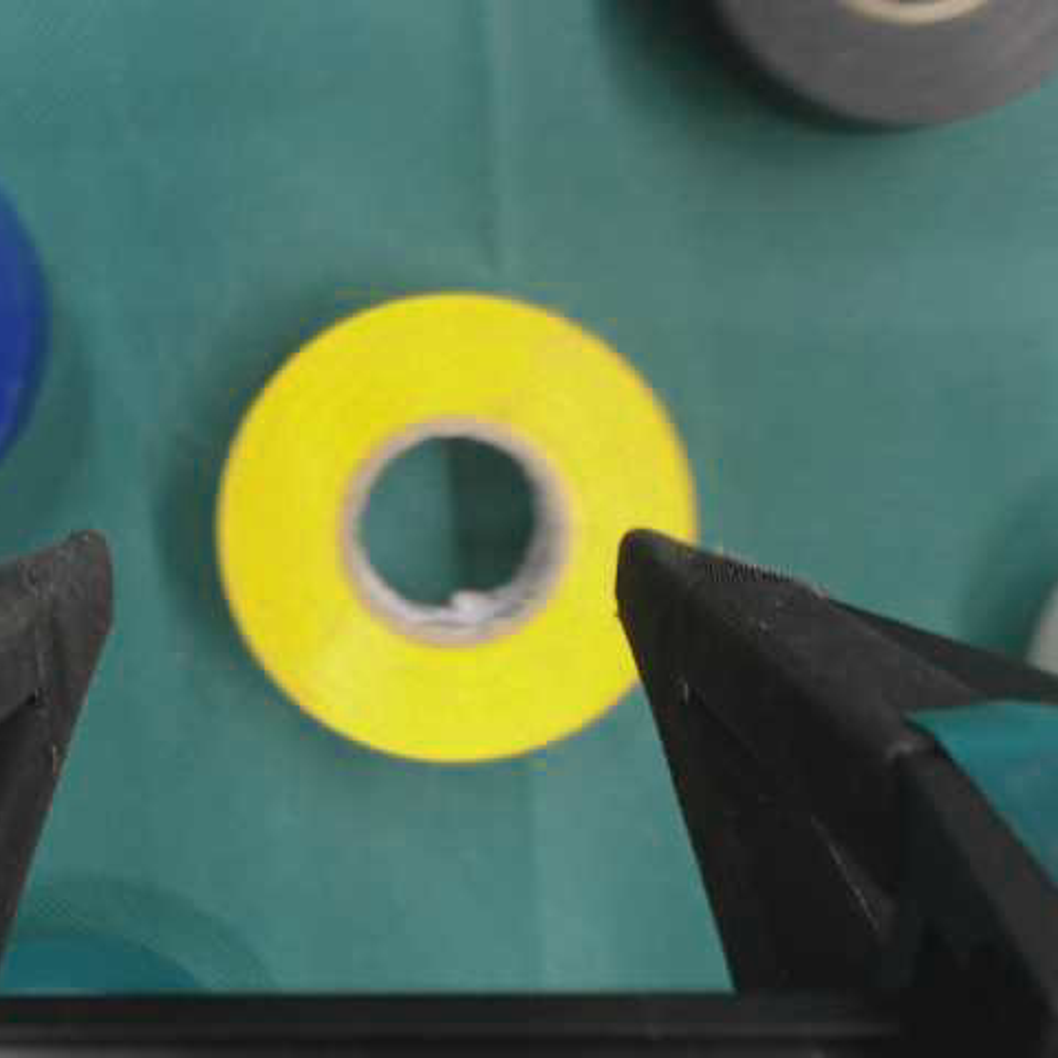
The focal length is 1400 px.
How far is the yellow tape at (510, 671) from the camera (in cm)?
22.3
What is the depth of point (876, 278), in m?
0.238
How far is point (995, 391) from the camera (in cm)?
24.1
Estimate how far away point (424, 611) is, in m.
0.233
